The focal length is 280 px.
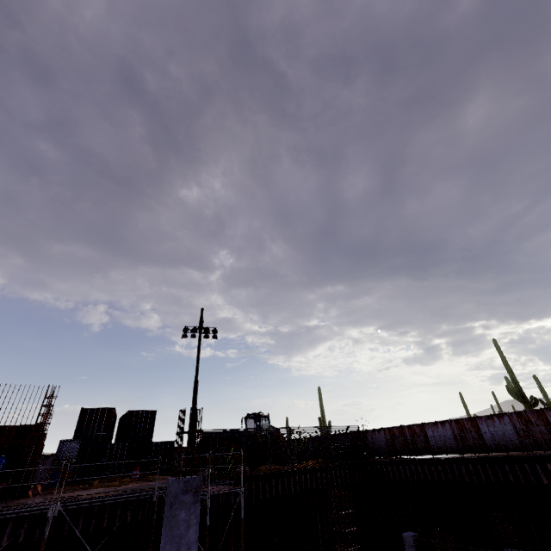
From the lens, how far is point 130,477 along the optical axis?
2073 centimetres

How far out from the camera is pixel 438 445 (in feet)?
69.9

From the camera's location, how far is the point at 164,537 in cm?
592

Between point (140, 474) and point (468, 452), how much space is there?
80.0 ft

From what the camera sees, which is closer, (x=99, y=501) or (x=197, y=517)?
(x=197, y=517)

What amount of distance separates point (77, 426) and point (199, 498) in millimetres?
21521

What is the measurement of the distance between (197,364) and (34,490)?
462 inches

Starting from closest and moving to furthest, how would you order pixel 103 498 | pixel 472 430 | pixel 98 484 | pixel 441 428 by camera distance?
pixel 103 498, pixel 98 484, pixel 472 430, pixel 441 428

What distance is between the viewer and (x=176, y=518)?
19.2ft

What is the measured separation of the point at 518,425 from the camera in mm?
17922

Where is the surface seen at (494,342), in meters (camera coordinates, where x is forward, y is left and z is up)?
(29.52, -23.47, -7.15)

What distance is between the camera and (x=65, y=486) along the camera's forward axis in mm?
15859

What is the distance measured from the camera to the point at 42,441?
52.9ft

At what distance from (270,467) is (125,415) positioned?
14.8 meters

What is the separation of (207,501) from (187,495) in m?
6.13

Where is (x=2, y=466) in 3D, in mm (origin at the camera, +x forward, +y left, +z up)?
(14578, 14464, -10091)

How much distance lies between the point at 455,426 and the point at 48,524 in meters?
24.6

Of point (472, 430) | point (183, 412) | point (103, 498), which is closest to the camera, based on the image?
point (183, 412)

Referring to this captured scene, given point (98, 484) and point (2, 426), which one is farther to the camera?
point (98, 484)

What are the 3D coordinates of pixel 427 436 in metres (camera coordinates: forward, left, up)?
(22.11, -12.19, -12.89)

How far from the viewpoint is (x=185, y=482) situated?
20.5 ft

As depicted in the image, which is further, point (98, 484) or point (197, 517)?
point (98, 484)

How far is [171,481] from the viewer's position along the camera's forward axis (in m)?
6.36
